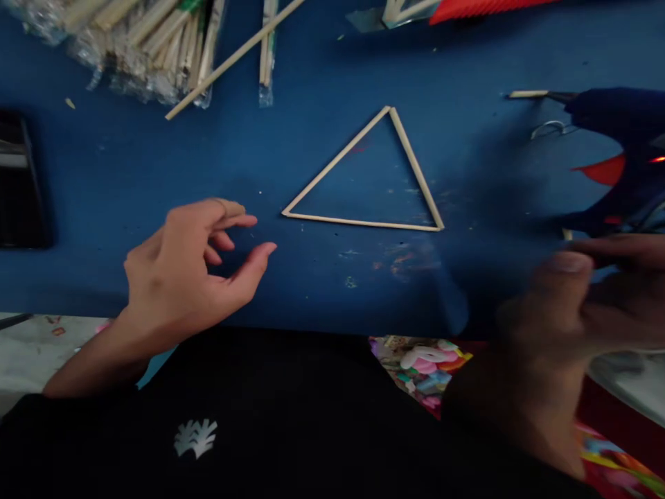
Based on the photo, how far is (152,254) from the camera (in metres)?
0.095

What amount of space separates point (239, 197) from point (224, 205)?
79 millimetres

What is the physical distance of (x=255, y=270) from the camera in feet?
0.520

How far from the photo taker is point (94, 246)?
155 millimetres

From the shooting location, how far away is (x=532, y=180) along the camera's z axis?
26.6 centimetres

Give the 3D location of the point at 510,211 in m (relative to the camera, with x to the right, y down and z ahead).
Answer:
(0.148, -0.046, 0.268)

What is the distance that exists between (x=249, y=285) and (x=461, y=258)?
204mm

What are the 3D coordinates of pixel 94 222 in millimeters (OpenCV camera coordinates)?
(-218, -34, 149)

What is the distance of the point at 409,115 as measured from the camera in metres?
0.214

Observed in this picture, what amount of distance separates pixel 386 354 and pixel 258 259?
152.0 cm

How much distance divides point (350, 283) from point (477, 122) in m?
0.205

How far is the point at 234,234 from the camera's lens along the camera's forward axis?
19.0 centimetres

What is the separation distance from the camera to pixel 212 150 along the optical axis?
0.169 m

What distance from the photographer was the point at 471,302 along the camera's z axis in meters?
0.283

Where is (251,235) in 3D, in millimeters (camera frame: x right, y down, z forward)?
(-74, -17, 195)

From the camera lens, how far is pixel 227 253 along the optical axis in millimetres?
189

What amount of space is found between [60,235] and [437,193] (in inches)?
14.11
